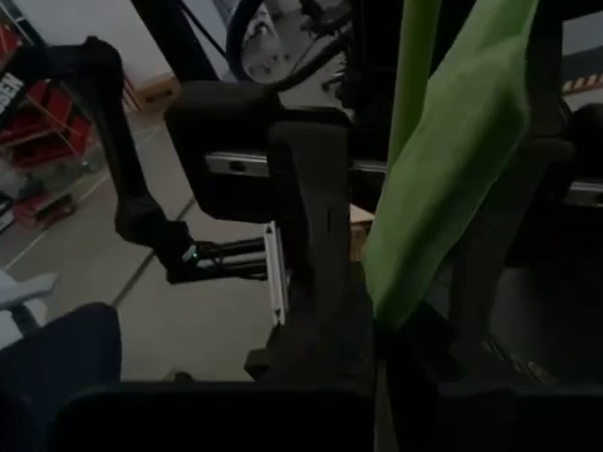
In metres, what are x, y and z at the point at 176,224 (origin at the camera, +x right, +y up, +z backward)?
(-0.215, 0.003, -0.729)

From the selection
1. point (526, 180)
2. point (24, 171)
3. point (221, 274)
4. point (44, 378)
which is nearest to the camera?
point (526, 180)

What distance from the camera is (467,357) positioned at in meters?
0.06

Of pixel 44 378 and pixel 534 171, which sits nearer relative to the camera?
pixel 534 171

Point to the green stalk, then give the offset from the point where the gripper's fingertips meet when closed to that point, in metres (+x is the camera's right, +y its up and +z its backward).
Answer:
(415,75), offset (0.002, 0.049, 0.027)

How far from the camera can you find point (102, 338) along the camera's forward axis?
3.544 ft

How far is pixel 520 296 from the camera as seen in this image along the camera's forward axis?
17.58 inches

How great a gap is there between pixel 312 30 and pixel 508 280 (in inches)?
129.13

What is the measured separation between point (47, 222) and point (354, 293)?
409.8 cm

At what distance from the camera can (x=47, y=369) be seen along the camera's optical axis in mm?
1038

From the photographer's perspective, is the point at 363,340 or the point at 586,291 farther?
the point at 586,291

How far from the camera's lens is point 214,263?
751 mm

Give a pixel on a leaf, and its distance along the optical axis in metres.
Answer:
(456,151), 0.066 metres

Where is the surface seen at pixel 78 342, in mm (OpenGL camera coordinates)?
(-559, -294, -1074)

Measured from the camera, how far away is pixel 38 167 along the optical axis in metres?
3.86

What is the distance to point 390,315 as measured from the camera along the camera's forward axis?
0.08 metres

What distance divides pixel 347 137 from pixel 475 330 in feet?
0.25

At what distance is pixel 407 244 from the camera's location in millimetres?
76

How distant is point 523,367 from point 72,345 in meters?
1.07
